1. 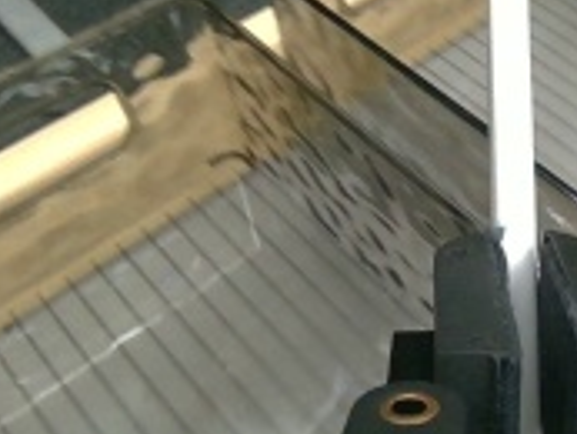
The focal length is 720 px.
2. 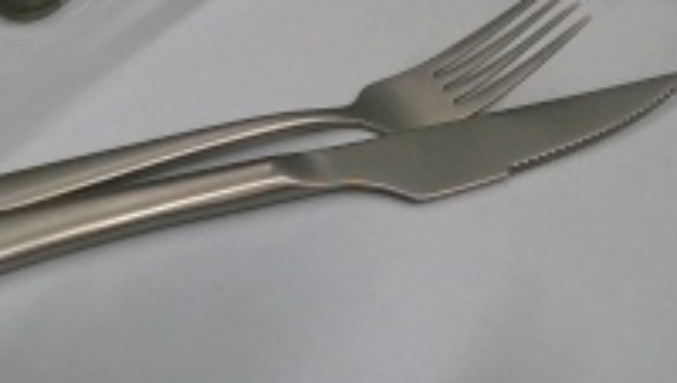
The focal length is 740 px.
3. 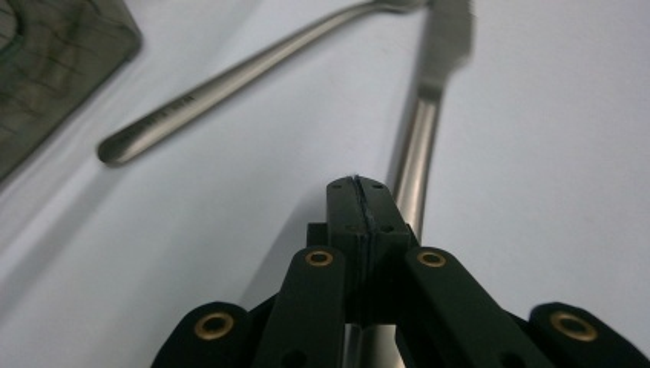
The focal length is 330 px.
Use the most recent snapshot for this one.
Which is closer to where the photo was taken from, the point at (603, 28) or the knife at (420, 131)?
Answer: the knife at (420, 131)
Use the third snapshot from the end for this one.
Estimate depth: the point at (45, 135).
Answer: about 252 mm
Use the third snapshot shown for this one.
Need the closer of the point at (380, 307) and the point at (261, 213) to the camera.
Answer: the point at (380, 307)
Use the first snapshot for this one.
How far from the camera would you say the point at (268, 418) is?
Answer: about 235 mm
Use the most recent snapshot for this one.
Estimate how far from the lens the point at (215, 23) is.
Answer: about 143 mm
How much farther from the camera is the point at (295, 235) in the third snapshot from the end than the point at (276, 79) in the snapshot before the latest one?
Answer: 70 mm
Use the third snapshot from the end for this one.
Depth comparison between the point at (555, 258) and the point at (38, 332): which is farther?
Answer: the point at (38, 332)
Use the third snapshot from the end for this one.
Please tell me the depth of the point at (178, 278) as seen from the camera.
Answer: about 272 mm
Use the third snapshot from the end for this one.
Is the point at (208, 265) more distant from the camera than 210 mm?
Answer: yes
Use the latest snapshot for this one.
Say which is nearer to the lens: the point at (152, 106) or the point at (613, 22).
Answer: the point at (152, 106)
